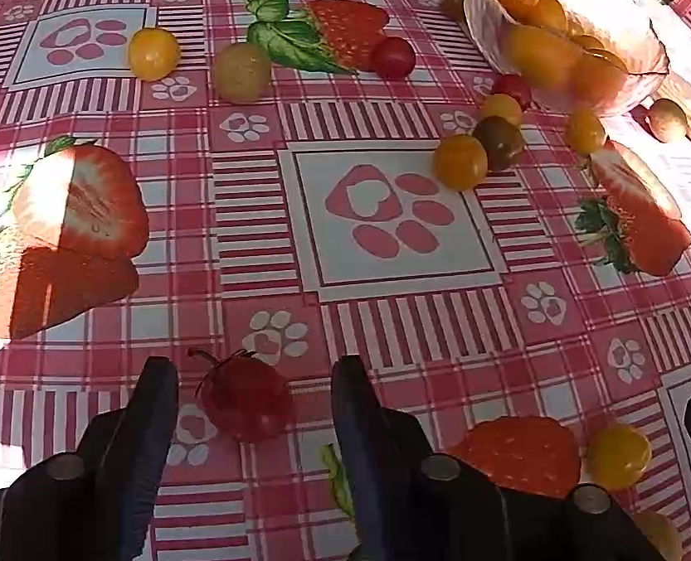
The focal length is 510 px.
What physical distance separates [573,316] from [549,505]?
117 millimetres

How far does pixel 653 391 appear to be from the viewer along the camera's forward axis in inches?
6.53

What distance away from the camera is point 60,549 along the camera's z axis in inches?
2.04

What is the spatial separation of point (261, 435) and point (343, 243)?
0.236 feet

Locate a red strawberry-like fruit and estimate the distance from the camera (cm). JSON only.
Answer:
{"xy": [245, 396], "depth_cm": 13.0}

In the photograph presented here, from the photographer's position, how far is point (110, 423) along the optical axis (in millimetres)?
82

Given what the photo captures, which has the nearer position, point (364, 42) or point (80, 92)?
point (80, 92)

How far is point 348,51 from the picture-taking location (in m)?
0.237

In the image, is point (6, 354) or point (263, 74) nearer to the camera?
point (6, 354)

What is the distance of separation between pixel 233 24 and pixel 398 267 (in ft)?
0.527

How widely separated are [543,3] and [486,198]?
0.477 feet

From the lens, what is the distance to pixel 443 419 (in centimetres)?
14.7

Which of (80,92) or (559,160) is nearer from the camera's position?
(80,92)

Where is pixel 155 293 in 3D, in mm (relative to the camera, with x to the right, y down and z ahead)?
(-58, 5, 151)

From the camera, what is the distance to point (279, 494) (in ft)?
0.418

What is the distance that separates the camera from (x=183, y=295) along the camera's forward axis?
15.2 centimetres

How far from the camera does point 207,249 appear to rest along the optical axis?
0.163m

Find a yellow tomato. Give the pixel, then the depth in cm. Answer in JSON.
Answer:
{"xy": [619, 454], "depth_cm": 13.6}

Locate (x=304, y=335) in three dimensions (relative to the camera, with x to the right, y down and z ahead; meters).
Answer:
(-0.012, 0.016, 0.153)
